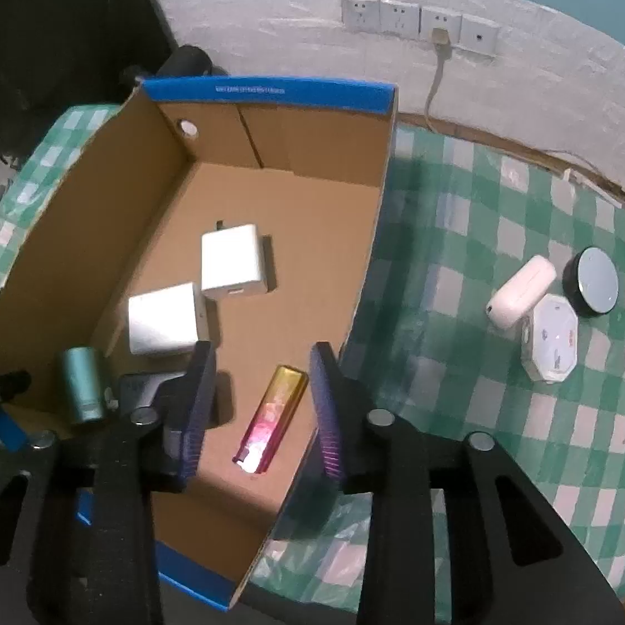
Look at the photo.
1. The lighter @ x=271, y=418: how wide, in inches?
1.0 in
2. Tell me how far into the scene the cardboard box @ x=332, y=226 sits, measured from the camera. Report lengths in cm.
29.0 cm
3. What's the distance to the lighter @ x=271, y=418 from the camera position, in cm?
22.7 cm
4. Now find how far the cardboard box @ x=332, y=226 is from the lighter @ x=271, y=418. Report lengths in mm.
166 mm
